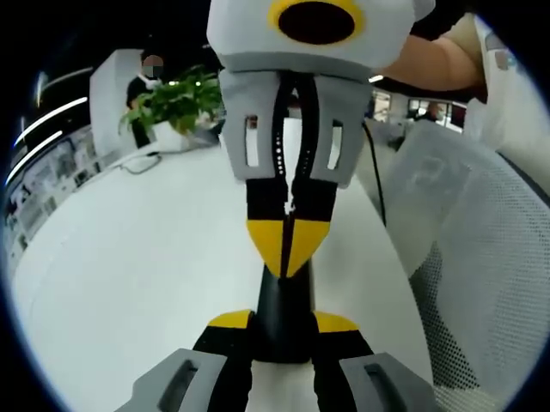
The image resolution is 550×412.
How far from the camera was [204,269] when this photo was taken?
0.167 metres

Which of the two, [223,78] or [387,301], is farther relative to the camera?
[387,301]

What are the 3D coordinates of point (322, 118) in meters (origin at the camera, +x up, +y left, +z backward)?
(0.054, -0.021, -0.084)

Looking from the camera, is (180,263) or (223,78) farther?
(180,263)

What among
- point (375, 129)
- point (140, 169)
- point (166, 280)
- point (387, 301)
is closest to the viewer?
point (387, 301)

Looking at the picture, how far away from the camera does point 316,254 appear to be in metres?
0.179

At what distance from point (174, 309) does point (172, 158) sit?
1.821 ft

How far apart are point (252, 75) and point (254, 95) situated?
0.041 ft

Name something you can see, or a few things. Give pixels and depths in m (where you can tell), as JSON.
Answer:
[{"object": "white table", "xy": [147, 257], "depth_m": 0.173}, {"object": "white mesh chair", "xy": [480, 257]}, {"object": "cable", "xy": [136, 172]}, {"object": "slim black remote", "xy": [284, 309], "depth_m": 0.120}, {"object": "person", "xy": [143, 90]}, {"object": "potted plant", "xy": [176, 103], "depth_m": 0.425}]

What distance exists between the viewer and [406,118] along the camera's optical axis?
10.717 feet

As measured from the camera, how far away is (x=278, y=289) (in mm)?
132

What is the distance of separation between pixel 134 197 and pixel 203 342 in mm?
389

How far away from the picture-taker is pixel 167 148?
57.1 centimetres

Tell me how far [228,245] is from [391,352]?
0.189 metres

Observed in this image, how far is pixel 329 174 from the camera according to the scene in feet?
0.315

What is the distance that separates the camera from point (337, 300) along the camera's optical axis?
13.6 centimetres

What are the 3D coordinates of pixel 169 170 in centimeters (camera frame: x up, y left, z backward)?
(13.7, 31.1, -41.3)

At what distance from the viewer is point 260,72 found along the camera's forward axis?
0.070m
